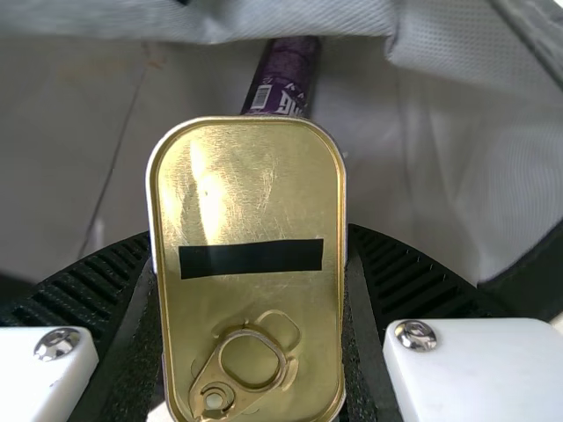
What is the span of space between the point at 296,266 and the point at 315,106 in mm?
287

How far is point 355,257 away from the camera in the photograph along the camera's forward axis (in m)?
0.099

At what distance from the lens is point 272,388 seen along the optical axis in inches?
4.01

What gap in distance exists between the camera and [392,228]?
0.294 meters

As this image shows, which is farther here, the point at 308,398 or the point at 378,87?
the point at 378,87

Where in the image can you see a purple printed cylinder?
(286,79)

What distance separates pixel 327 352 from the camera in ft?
0.340

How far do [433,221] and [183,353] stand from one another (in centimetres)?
25.2

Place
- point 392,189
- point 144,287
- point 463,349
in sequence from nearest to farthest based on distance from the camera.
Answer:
point 463,349
point 144,287
point 392,189

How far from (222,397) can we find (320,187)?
67mm

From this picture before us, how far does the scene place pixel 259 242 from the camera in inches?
3.92

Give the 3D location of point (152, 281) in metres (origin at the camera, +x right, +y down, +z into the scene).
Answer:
(-0.034, 0.019, 0.092)

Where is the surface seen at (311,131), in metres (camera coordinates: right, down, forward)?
(0.008, -0.022, 0.098)

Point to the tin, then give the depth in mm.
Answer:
(256, 202), 99 mm

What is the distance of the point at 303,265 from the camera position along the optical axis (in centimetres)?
10.1

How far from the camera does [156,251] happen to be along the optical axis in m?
0.095

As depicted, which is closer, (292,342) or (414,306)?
(414,306)

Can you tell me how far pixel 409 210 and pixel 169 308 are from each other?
24.9 cm

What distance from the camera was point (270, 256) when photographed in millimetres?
100
